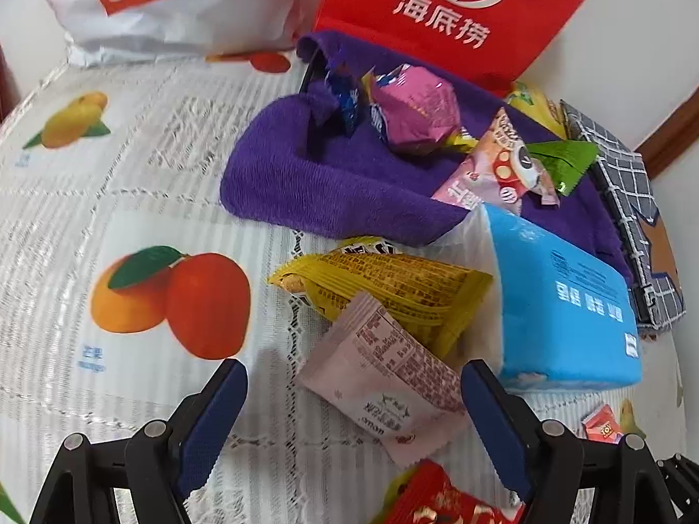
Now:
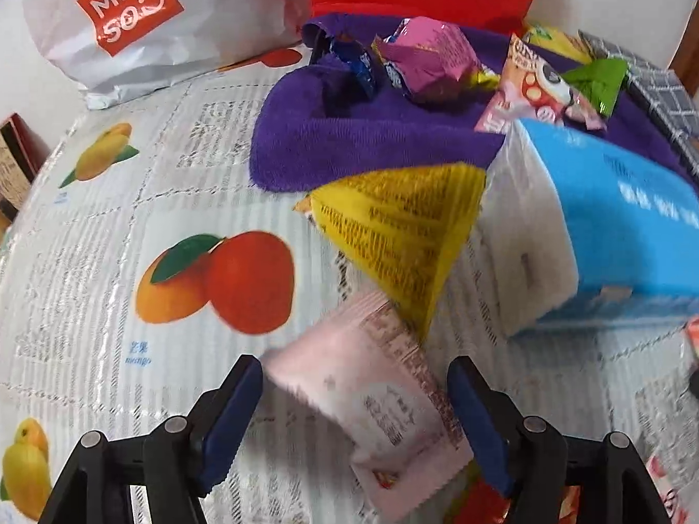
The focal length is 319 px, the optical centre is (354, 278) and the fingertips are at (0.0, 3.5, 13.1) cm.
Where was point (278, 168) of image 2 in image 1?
[250, 193]
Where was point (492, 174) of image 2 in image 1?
[446, 243]
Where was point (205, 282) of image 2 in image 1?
[164, 298]
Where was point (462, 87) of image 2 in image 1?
[438, 145]
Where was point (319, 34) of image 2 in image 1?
[316, 52]
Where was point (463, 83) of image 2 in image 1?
[440, 143]
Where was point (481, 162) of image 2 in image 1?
[438, 229]
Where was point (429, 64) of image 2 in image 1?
[416, 124]
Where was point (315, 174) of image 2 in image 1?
[284, 209]
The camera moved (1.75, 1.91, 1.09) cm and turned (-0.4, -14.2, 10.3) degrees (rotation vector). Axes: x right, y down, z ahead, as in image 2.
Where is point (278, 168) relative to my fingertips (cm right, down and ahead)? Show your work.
In image 1: (250, 193)
Lens distortion: small
Without the rotation = (250, 193) rotated by (0.4, 14.2, -10.3) degrees = (319, 207)
Parallax in x = 319 - 278 = 41 px
Pixels from centre = 319 - 354 = -35 px
Depth = (focal length × move right - pixels from centre × move ahead) / parallax = (319 × 1.75 - (-35) × 1.09) / 41 = (558.25 - (-38.15)) / 41 = 596.4 / 41 = 14.5 cm
Right of the camera ≈ -3.7 cm
Down from the camera ≈ -5.3 cm
From the fingertips = (right, down, depth) - fingertips = (-3.7, -5.3, 14.5) - (0.0, 3.5, 13.1) = (-3.7, -8.8, 1.4) cm
Would the fingertips close on that exact spot? no
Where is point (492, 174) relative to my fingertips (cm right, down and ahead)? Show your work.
In image 1: (446, 243)
Lens distortion: too large to triangulate
Estimated depth ≈ 14.5 cm
Right of the camera ≈ 7.0 cm
Down from the camera ≈ -5.2 cm
From the fingertips = (right, down, depth) - fingertips = (7.0, -5.2, 14.5) - (0.0, 3.5, 13.1) = (7.0, -8.7, 1.4) cm
Would the fingertips close on that exact spot? no
